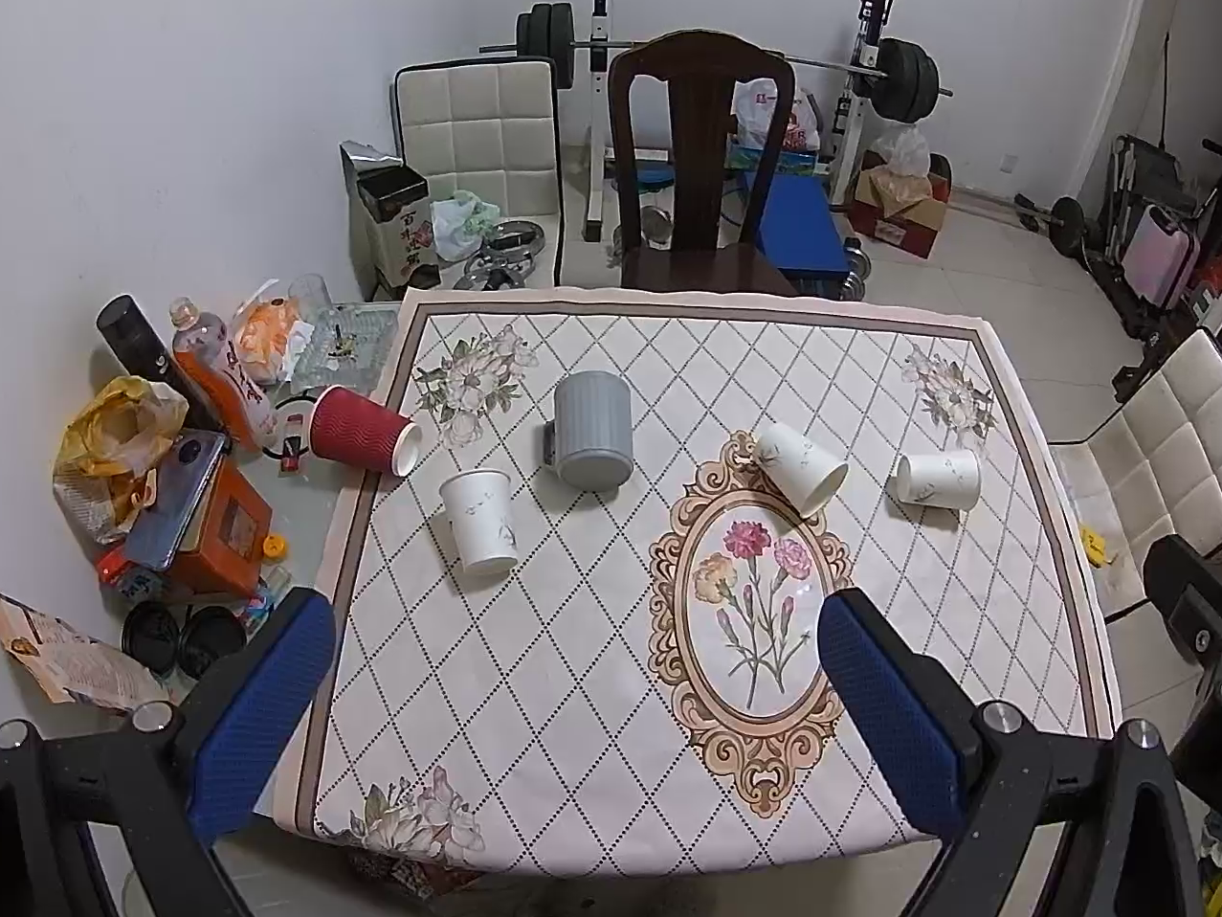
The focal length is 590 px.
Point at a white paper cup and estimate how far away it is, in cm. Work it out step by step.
Pixel: (475, 498)
Edge pixels: (473, 470), (485, 573)
Apparent size = √((485 − 473)² + (573 − 470)²) = 104 px
Physical size ≈ 10.0 cm
Depth = focal length × physical size ÷ apparent size = 590 × 10.0 ÷ 104 = 56.7 cm
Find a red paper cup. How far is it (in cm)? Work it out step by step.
Pixel: (353, 429)
Edge pixels: (357, 466), (373, 401)
Apparent size = √((373 − 357)² + (466 − 401)²) = 67 px
Physical size ≈ 7.3 cm
Depth = focal length × physical size ÷ apparent size = 590 × 7.3 ÷ 67 = 64.3 cm
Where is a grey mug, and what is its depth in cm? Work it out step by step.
Pixel: (587, 446)
Edge pixels: (588, 370), (588, 490)
Apparent size = 490 − 370 = 120 px
Physical size ≈ 12.5 cm
Depth = focal length × physical size ÷ apparent size = 590 × 12.5 ÷ 120 = 61.5 cm
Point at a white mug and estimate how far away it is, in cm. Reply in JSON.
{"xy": [948, 480], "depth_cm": 55.1}
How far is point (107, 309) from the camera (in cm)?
47.3
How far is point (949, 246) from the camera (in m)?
2.128
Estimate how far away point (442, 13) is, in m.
1.550
